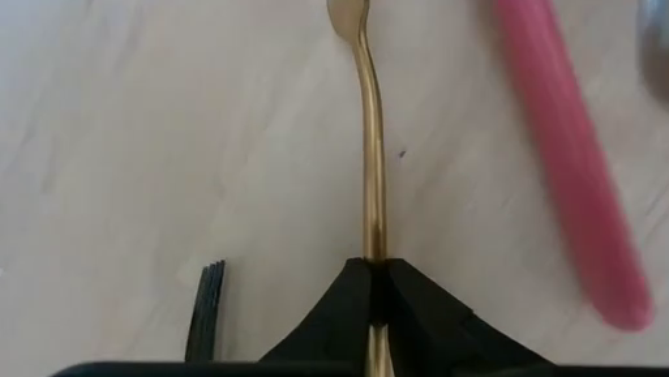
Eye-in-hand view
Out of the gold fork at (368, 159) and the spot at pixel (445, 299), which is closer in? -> spot at pixel (445, 299)
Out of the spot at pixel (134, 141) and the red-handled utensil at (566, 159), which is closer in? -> red-handled utensil at (566, 159)
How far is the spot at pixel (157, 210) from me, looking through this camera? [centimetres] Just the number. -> 12.3
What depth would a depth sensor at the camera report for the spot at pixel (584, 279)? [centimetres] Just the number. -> 10.6
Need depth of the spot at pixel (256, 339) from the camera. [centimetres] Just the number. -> 11.9
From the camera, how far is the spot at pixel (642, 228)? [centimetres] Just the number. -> 11.0
